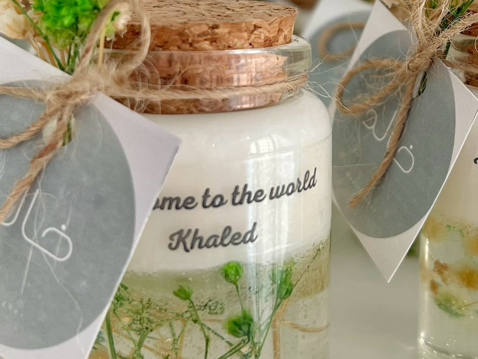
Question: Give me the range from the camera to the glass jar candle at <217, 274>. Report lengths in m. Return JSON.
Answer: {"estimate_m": 0.231}

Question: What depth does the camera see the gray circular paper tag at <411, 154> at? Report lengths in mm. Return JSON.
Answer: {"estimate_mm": 258}

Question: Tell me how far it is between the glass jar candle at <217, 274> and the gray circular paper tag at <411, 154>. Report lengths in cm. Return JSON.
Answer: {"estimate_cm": 4.6}

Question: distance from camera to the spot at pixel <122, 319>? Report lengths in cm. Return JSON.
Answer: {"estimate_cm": 23.1}

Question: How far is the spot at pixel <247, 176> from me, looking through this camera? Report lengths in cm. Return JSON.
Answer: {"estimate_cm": 22.9}

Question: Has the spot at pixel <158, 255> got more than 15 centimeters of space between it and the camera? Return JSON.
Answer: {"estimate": true}

